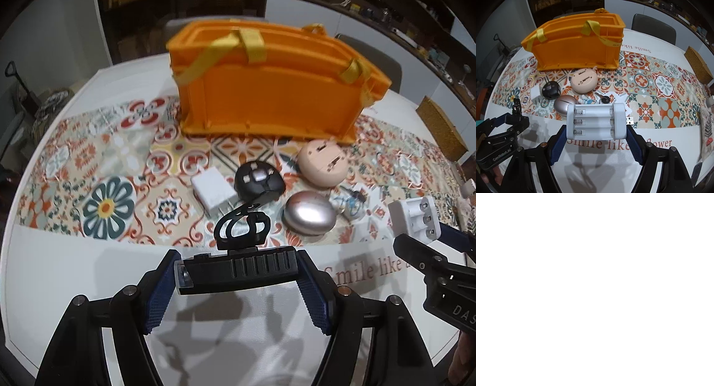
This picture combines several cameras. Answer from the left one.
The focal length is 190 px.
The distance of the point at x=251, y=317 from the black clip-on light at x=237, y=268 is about 10.9cm.
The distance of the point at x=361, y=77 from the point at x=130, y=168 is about 32.7cm.
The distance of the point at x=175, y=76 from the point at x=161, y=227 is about 18.1cm.
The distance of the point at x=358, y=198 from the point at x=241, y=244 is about 20.6cm.
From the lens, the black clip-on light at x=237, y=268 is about 9.9cm away.
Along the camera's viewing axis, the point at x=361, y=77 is 16.2cm out.
